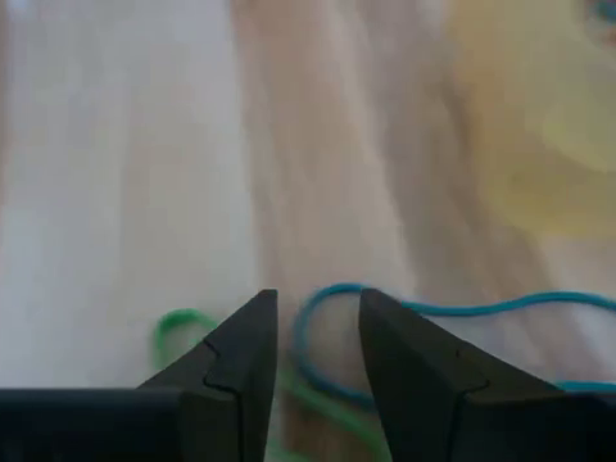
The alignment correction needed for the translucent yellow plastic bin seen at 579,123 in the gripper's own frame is 82 millimetres right and 43 millimetres up.
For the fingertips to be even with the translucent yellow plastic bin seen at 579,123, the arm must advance 36 millimetres.
